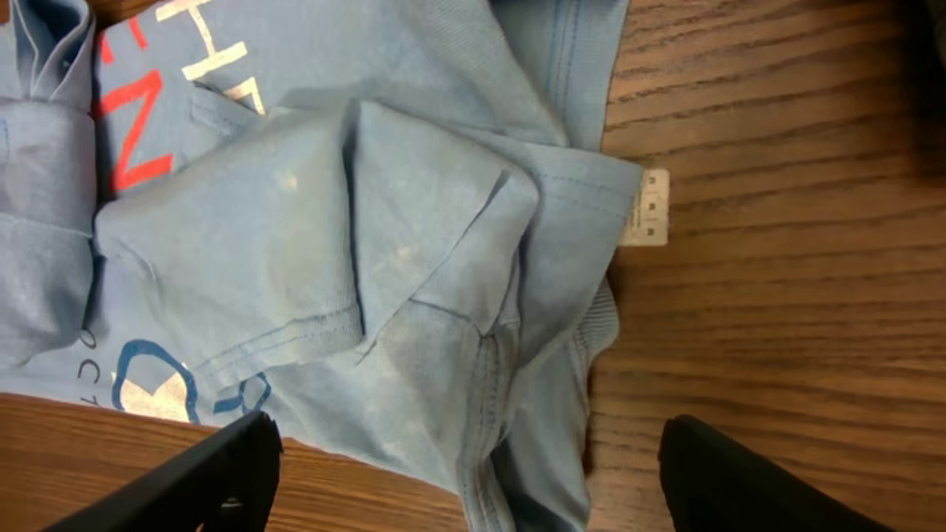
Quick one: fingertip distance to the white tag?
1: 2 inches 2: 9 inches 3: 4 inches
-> 3: 4 inches
